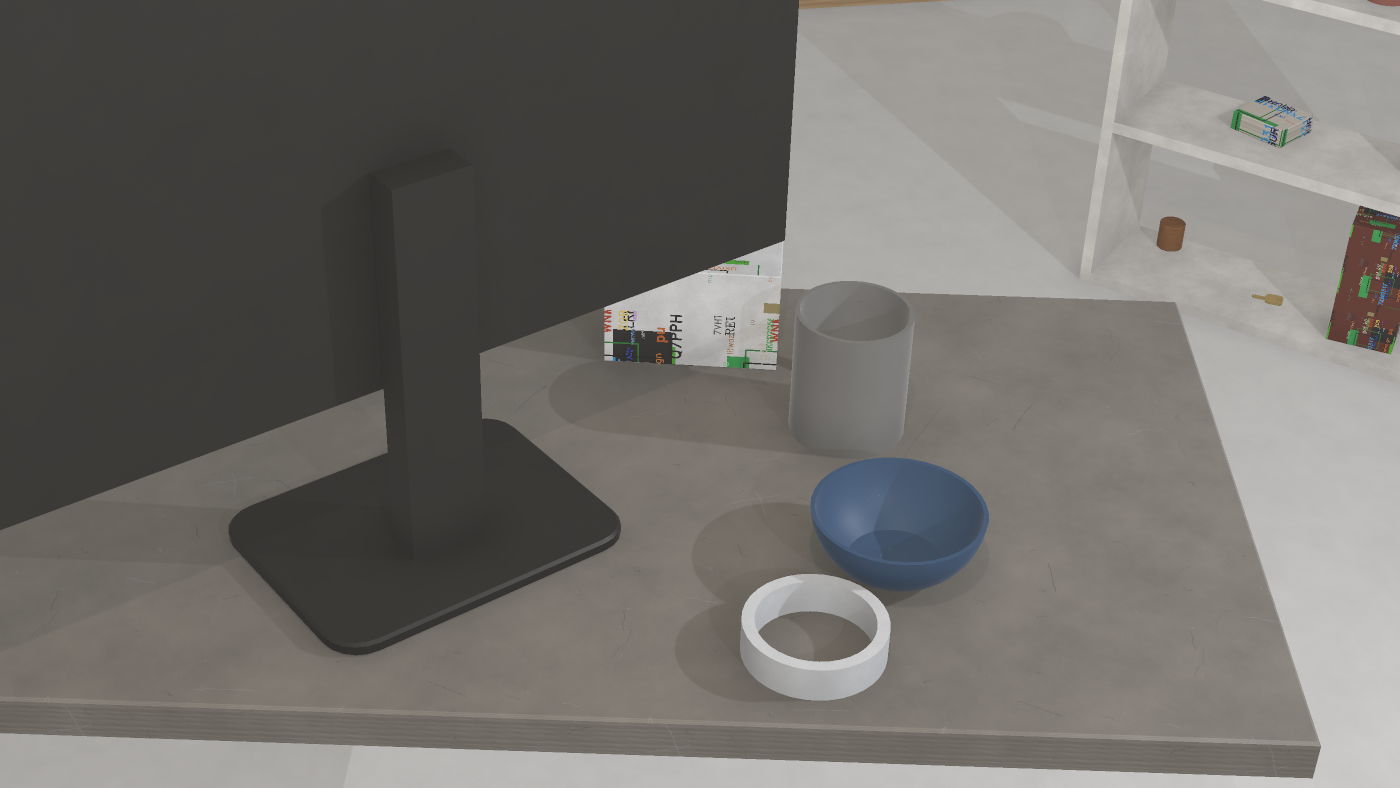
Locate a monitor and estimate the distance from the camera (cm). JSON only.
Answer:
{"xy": [358, 254], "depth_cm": 124.2}

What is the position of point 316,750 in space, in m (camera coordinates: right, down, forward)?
(-0.396, 0.368, 2.168)

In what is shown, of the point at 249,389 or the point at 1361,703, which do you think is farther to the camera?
the point at 1361,703

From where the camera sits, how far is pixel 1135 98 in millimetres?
2907

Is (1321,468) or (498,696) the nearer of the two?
(498,696)

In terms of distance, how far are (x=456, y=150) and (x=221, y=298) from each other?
16.6 cm

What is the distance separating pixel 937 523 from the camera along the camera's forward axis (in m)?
1.394

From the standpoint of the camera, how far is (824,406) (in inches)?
57.38

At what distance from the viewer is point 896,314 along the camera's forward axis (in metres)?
1.484

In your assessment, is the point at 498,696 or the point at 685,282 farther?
the point at 685,282

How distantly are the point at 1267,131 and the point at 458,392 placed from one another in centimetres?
179.7

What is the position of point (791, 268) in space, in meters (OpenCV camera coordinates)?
(0.131, -0.180, 3.013)

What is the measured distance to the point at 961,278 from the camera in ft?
9.853

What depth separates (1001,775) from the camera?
2.167 m

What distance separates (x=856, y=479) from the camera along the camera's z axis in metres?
1.398

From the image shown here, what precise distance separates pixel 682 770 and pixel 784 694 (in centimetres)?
91.5

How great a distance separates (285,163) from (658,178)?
0.278 m

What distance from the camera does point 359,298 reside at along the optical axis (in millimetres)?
1257
